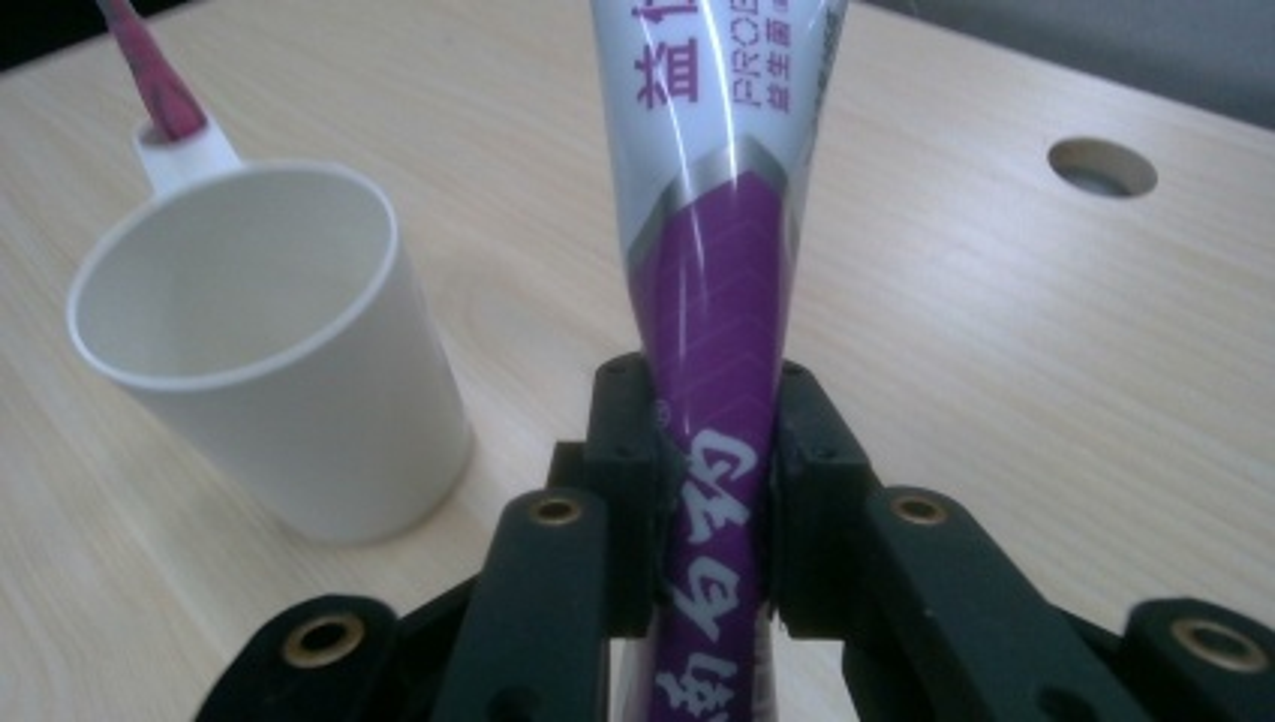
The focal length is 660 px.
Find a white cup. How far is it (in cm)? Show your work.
Position in the image: (251, 314)
Edge pixels: (146, 205), (461, 461)
Size in pixels = sqrt((461 - 146)**2 + (461 - 205)**2) = 406 px
Actual size ~ 11.2 cm
Depth = focal length * actual size / size in pixels = 660 * 11.2 / 406 = 18.2 cm
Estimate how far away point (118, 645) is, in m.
0.197
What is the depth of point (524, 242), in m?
0.300
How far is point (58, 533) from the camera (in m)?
0.220
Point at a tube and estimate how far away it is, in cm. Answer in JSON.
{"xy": [714, 64], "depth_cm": 7.9}
